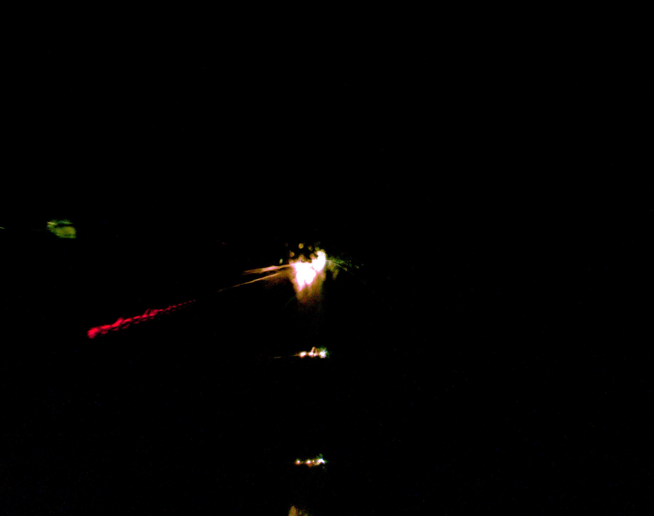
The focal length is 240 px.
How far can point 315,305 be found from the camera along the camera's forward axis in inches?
310

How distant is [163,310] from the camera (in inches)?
129

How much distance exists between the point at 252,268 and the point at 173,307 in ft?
55.5

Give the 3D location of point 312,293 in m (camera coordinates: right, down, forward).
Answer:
(-0.83, 1.57, 10.66)

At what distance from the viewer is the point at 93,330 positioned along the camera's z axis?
2.34 metres

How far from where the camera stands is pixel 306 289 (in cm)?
1191

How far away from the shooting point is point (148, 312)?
120 inches

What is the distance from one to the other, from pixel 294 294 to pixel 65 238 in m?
6.97

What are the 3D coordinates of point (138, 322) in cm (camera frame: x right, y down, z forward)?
(-224, 75, 284)

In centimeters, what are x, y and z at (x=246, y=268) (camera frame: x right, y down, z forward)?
(-639, 88, 1843)

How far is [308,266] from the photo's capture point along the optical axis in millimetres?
33589

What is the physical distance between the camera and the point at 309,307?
764 centimetres

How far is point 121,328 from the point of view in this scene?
8.63 feet

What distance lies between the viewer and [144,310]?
3.02 meters
